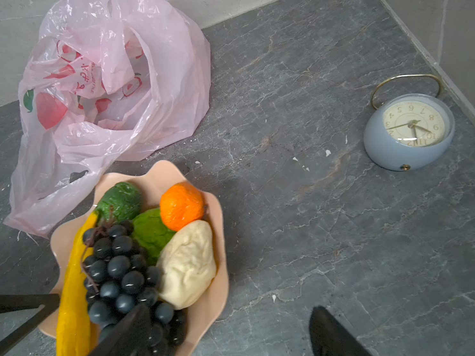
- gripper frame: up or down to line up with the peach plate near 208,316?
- down
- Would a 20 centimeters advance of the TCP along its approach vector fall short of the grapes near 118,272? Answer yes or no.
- no
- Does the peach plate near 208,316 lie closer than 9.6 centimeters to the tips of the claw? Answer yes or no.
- no
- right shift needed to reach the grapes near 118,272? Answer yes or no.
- no
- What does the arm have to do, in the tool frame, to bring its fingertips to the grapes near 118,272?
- left 11.0 centimeters, then down 7.8 centimeters, then forward 9.9 centimeters
